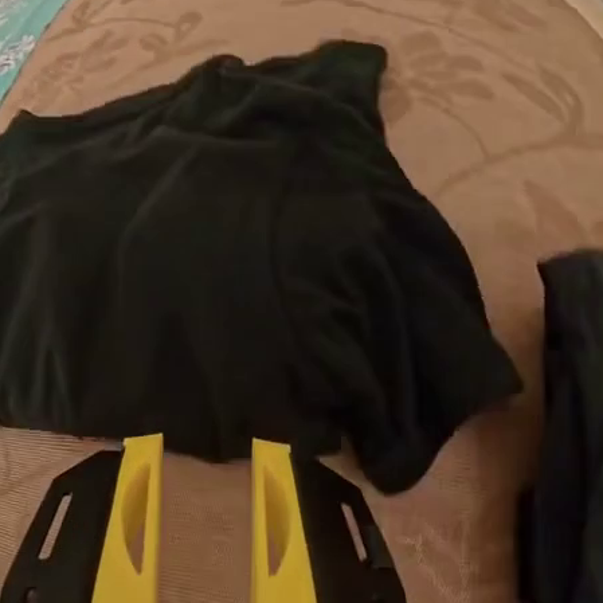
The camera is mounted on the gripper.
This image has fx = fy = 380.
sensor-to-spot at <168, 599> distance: 6.4 inches
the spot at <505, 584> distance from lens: 6.5 inches
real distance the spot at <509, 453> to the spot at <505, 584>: 3.0 inches
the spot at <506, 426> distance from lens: 8.2 inches
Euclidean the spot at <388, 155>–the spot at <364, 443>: 7.9 inches
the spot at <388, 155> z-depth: 11.0 inches
